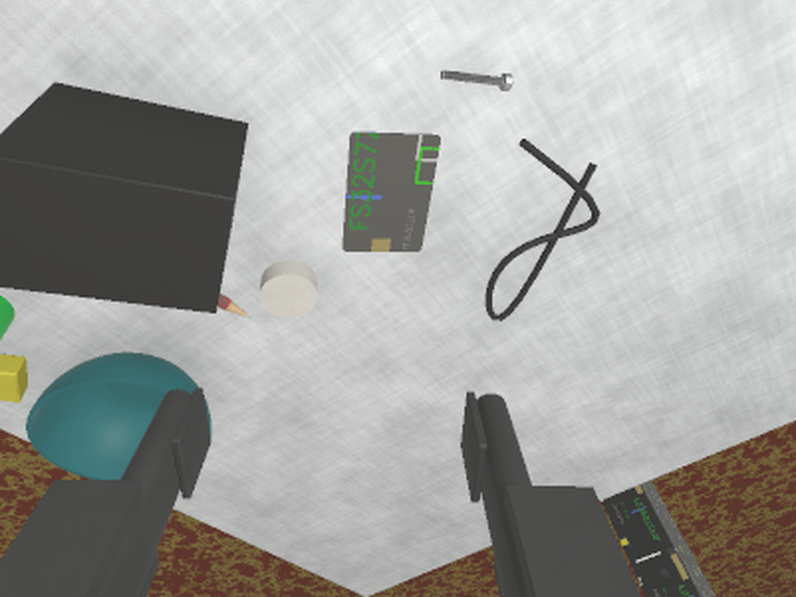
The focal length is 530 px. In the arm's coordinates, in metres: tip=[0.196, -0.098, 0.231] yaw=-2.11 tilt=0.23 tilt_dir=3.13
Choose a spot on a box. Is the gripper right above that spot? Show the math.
Box: pixel (114, 199)
Going straight down, the gripper lands at: (318, 139)
Error right in the image ≈ -0.088 m
Error up in the image ≈ 0.014 m (as if seen from straight overhead; perspective puts the point's pixel below the landing spot)
Image right, in the arm's axes = (cos(yaw), sin(yaw)) = (cos(-2.11), sin(-2.11)) = (-0.513, -0.858)
Image up, in the arm's axes = (-sin(yaw), cos(yaw)) = (0.858, -0.513)
Move = error right * image right + error up * image up = -0.088 * (-0.513, -0.858) + 0.014 * (0.858, -0.513) = (0.057, 0.068) m
Target = tip + move = (0.196, -0.098) + (0.057, 0.068) = (0.253, -0.030) m
Distance to move = sqrt(0.057^2 + 0.068^2) = 0.089 m
Lined up (within 0.02 m)? 0.089 >= 0.02, so no
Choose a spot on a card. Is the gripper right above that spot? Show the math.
Card: pixel (388, 191)
Going straight down, the gripper lands at: (318, 139)
Error right in the image ≈ 0.042 m
Error up in the image ≈ -0.037 m
Image right, in the arm's axes = (cos(yaw), sin(yaw)) = (cos(-2.11), sin(-2.11)) = (-0.513, -0.858)
Image up, in the arm's axes = (-sin(yaw), cos(yaw)) = (0.858, -0.513)
Move = error right * image right + error up * image up = 0.042 * (-0.513, -0.858) + (-0.037) * (0.858, -0.513) = (-0.053, -0.017) m
Target = tip + move = (0.196, -0.098) + (-0.053, -0.017) = (0.143, -0.115) m
Distance to move = sqrt((-0.053)^2 + (-0.017)^2) = 0.056 m
Lined up (within 0.02 m)? 0.056 >= 0.02, so no
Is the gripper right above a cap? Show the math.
Cap: pixel (288, 288)
Going straight down, the gripper lands at: (318, 139)
Error right in the image ≈ -0.023 m
Error up in the image ≈ -0.099 m
Image right, in the arm's axes = (cos(yaw), sin(yaw)) = (cos(-2.11), sin(-2.11)) = (-0.513, -0.858)
Image up, in the arm's axes = (-sin(yaw), cos(yaw)) = (0.858, -0.513)
Move = error right * image right + error up * image up = -0.023 * (-0.513, -0.858) + (-0.099) * (0.858, -0.513) = (-0.073, 0.071) m
Target = tip + move = (0.196, -0.098) + (-0.073, 0.071) = (0.123, -0.027) m
Distance to move = sqrt((-0.073)^2 + 0.071^2) = 0.102 m
Lined up (within 0.02 m)? 0.102 >= 0.02, so no
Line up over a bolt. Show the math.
Bolt: pixel (479, 78)
Going straight down, the gripper lands at: (318, 139)
Error right in the image ≈ 0.088 m
Error up in the image ≈ 0.035 m
Image right, in the arm's axes = (cos(yaw), sin(yaw)) = (cos(-2.11), sin(-2.11)) = (-0.513, -0.858)
Image up, in the arm's axes = (-sin(yaw), cos(yaw)) = (0.858, -0.513)
Move = error right * image right + error up * image up = 0.088 * (-0.513, -0.858) + 0.035 * (0.858, -0.513) = (-0.015, -0.093) m
Target = tip + move = (0.196, -0.098) + (-0.015, -0.093) = (0.181, -0.191) m
Distance to move = sqrt((-0.015)^2 + (-0.093)^2) = 0.094 m
Lined up before the move (within 0.02 m)? 0.094 >= 0.02, so no
